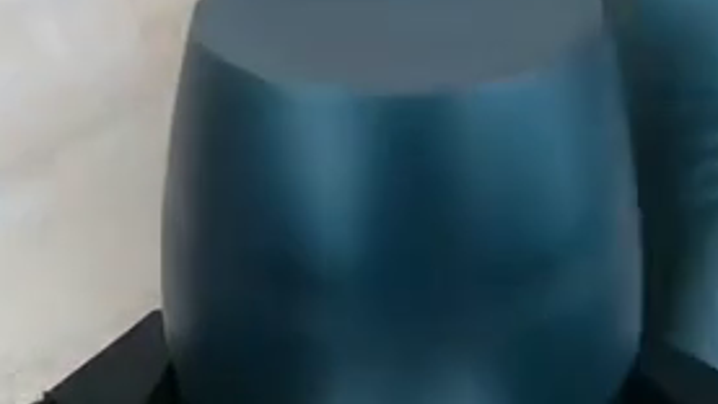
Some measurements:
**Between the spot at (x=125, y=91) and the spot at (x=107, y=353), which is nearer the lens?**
The spot at (x=107, y=353)

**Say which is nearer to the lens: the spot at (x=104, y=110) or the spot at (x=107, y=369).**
The spot at (x=107, y=369)

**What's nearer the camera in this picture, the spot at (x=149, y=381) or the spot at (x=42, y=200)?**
The spot at (x=149, y=381)

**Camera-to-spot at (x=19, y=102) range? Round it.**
5 inches

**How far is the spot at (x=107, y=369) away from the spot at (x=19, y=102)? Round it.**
3 inches

